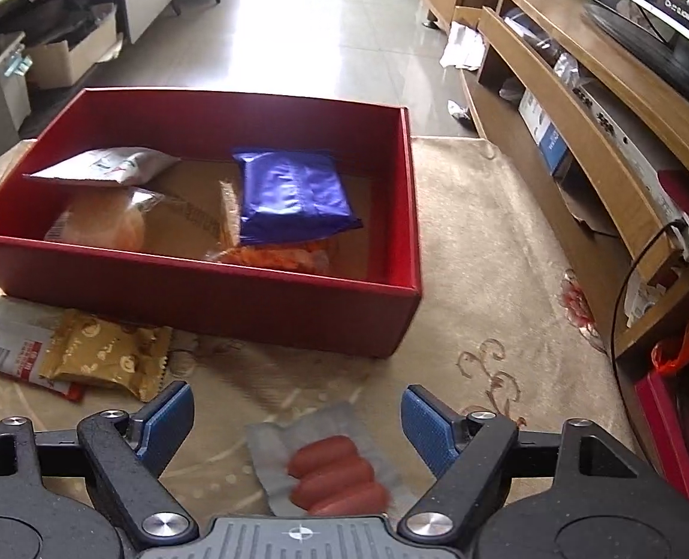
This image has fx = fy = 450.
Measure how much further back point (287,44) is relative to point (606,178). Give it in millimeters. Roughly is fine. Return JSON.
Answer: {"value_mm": 752}
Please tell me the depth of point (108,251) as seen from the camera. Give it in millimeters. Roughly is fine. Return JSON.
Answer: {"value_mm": 211}
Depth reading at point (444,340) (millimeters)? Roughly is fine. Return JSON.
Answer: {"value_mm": 285}
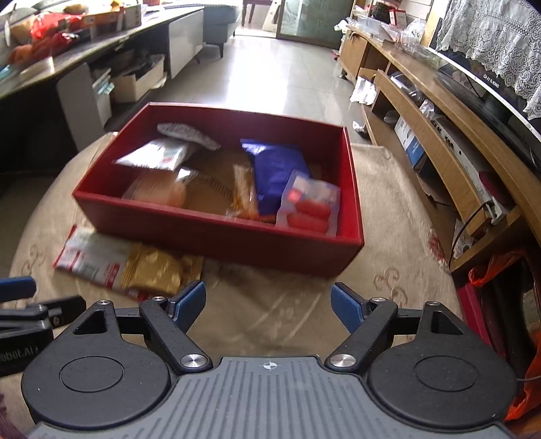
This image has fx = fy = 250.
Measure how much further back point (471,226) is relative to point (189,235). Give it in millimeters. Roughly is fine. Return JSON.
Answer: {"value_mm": 118}
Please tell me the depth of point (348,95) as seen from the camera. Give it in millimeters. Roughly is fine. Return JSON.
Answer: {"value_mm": 1225}
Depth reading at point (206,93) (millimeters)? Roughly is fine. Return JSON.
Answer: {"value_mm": 1020}
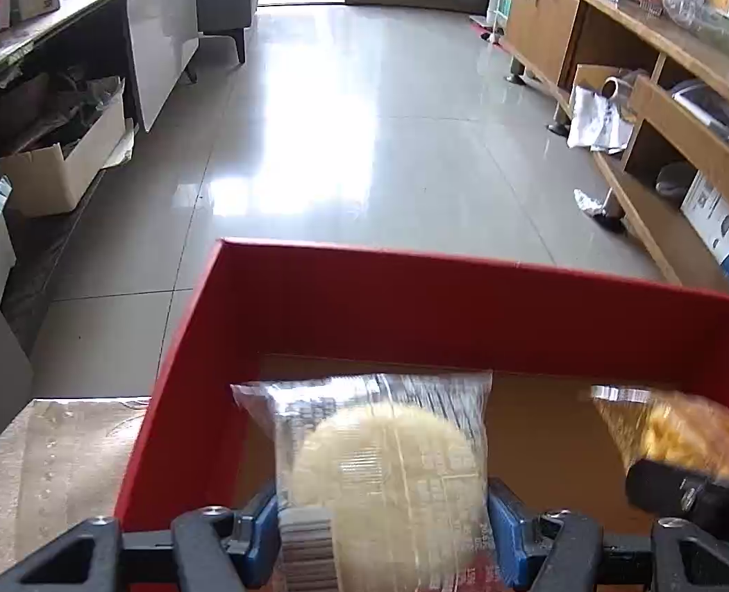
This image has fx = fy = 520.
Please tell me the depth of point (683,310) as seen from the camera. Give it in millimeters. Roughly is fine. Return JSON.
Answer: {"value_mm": 230}
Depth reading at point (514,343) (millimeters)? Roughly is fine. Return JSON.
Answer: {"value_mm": 251}
